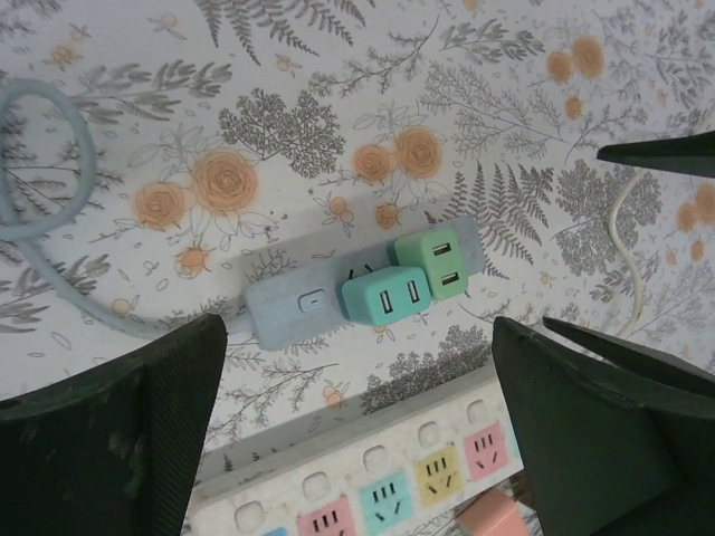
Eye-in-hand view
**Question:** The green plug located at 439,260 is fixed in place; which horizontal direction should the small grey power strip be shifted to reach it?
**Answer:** right

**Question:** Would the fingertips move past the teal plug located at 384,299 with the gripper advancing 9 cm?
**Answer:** yes

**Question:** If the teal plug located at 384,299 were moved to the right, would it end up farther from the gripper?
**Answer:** yes

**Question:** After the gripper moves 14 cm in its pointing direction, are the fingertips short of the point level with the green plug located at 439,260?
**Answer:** no

